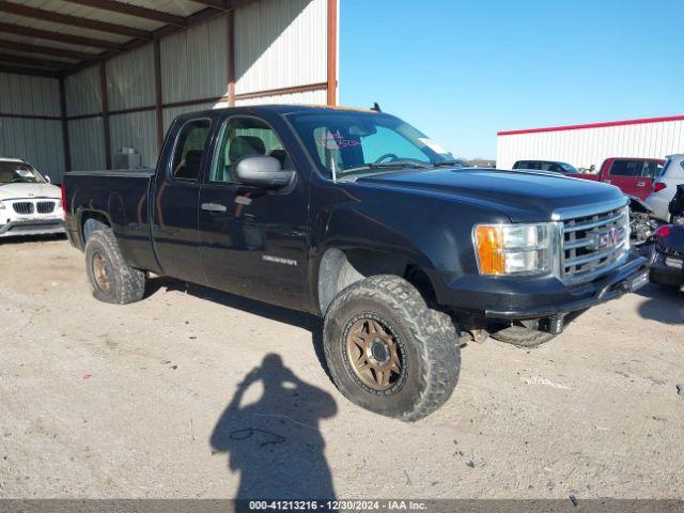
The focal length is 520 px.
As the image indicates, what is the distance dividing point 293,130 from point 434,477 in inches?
96.9

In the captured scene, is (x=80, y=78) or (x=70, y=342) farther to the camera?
(x=80, y=78)

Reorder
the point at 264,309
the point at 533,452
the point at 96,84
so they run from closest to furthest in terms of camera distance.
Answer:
the point at 533,452
the point at 264,309
the point at 96,84

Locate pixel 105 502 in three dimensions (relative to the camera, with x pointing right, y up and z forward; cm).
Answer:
(-111, -116, 246)

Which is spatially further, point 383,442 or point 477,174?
point 477,174

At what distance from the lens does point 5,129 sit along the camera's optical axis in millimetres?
23266

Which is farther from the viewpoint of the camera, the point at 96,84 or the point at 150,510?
the point at 96,84

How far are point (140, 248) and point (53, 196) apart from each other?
18.8 feet

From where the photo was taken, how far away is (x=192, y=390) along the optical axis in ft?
12.0

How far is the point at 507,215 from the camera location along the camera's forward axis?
2756mm

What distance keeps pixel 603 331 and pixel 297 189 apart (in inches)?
130

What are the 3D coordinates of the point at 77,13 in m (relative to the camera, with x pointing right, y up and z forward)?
(-7.95, 7.31, 15.76)

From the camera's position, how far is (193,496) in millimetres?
2510

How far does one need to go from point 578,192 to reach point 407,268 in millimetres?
1135

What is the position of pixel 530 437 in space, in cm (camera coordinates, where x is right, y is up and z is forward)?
(110, -106, 307)

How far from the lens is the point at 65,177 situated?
238 inches

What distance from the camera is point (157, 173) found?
473cm

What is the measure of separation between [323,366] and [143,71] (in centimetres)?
1827

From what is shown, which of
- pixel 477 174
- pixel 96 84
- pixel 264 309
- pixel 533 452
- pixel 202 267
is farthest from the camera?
pixel 96 84

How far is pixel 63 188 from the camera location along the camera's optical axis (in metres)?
6.15

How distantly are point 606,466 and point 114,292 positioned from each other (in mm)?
4824

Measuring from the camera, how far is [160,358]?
425 cm

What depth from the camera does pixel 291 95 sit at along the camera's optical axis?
1360 cm
